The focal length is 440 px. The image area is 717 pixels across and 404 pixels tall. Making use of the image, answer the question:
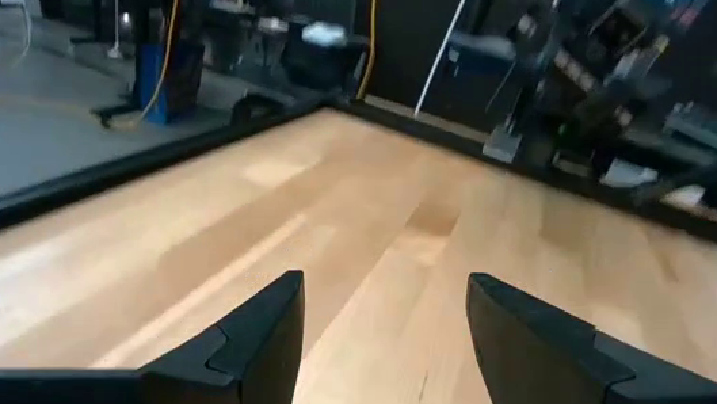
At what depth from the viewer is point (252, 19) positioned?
2409 millimetres

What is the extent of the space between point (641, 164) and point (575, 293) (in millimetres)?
714

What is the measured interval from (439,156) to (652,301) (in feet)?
1.131

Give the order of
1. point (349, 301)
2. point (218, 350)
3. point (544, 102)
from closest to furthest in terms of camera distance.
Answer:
point (218, 350) < point (349, 301) < point (544, 102)

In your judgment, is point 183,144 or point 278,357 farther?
point 183,144

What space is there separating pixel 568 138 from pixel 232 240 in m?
0.541

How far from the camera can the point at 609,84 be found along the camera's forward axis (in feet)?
1.639

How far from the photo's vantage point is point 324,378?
0.869 ft

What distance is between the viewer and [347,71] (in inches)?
102.75

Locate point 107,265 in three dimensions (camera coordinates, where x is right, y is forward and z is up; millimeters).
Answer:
(-182, 306, -46)

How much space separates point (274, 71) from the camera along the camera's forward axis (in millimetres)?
3721

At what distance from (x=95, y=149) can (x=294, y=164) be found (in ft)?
7.845

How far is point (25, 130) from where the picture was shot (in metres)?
2.429

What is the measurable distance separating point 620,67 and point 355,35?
221.8 centimetres

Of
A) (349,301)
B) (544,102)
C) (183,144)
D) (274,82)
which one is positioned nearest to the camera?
(349,301)

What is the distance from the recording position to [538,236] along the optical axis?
1.705ft

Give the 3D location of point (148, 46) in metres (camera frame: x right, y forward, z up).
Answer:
(-1.370, 2.808, 1.010)

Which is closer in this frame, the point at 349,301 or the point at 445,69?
the point at 349,301

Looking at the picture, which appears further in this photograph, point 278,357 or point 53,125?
point 53,125

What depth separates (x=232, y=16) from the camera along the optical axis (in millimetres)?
2440

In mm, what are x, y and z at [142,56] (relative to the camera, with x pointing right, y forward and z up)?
(-1428, 2850, 964)

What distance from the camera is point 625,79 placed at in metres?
0.498

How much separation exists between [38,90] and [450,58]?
312.1 cm
